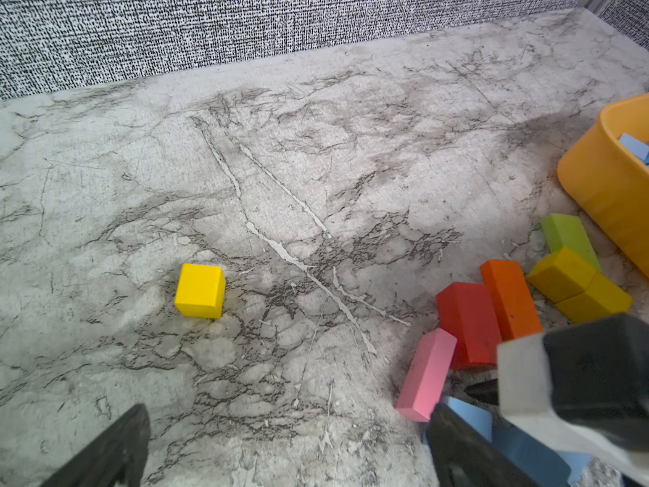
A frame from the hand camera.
How far forward along the tool axis does the yellow cube at x=562, y=276 sit relative to the gripper's fingertips?
a) 0.092 metres
b) 0.140 metres
c) 0.214 metres
d) 0.060 metres
b
What is the fingertip distance to the small blue block at x=536, y=459?
a) 0.185 metres
b) 0.356 metres
a
The yellow bin at x=612, y=184 is the target. How far do I shift sideways and vertically to align?
a) right 0.311 metres and down 0.024 metres
b) left 0.311 metres and up 0.024 metres
c) left 0.311 metres and down 0.024 metres
d) right 0.311 metres and up 0.024 metres
d
